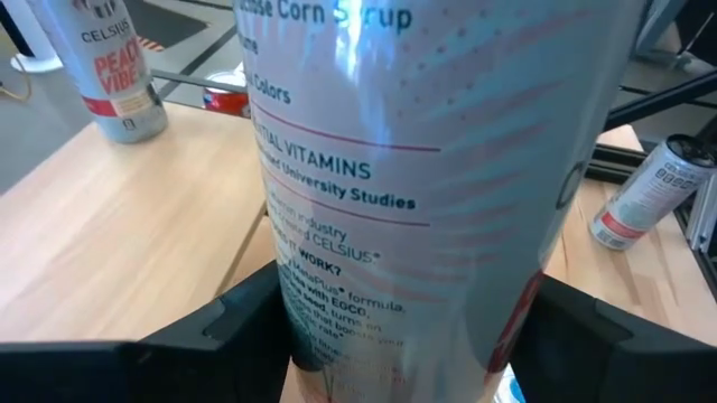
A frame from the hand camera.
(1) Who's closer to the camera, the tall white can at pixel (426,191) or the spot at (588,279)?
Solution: tall white can at pixel (426,191)
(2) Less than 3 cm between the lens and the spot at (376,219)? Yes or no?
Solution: no
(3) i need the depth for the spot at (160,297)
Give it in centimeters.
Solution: 24.0
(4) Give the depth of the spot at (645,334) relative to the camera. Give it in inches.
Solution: 2.4
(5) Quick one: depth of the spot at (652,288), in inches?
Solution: 17.8
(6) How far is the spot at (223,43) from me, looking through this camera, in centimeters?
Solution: 240.4
